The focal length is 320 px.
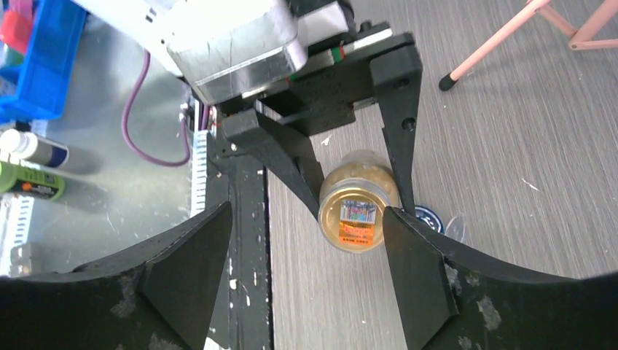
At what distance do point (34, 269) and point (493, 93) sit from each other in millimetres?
813

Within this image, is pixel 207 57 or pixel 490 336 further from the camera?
pixel 207 57

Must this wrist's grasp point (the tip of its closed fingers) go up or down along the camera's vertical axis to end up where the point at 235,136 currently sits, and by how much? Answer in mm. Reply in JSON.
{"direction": "up", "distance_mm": 37}

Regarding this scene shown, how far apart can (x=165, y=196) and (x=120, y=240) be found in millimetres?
107

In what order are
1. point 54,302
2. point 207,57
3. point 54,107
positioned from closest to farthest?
point 54,302 < point 207,57 < point 54,107

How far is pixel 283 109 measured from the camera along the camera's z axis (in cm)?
19.9

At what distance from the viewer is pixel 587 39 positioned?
414 millimetres

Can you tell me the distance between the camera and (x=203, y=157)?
54.2 cm

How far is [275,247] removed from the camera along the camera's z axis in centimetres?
47.8

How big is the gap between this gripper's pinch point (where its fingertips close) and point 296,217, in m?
0.337

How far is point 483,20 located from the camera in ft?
1.654

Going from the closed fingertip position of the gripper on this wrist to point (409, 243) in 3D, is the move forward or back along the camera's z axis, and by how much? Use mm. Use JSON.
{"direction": "back", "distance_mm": 44}

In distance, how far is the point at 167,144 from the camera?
56.7 cm

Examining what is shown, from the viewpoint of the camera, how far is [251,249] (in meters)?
0.484

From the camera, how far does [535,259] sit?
402 millimetres

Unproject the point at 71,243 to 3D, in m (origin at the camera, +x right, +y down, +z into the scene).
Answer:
(-0.426, 0.119, 0.553)

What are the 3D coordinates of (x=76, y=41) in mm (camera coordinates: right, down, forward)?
(-509, -292, 678)

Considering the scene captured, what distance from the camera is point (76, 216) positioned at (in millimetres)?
566

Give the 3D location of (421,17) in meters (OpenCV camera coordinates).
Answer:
(0.187, -0.267, 0.529)

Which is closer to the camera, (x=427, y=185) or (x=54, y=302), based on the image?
(x=54, y=302)

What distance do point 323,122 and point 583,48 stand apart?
0.435m

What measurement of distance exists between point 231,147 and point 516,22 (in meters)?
0.431

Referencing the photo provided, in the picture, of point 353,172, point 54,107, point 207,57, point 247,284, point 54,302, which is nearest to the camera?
point 54,302

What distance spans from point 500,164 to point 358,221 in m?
0.366

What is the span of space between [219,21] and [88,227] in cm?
60.3

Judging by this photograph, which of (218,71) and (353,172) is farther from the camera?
(353,172)

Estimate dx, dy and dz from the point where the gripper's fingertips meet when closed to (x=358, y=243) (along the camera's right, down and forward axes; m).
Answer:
(0.029, 0.020, 0.022)
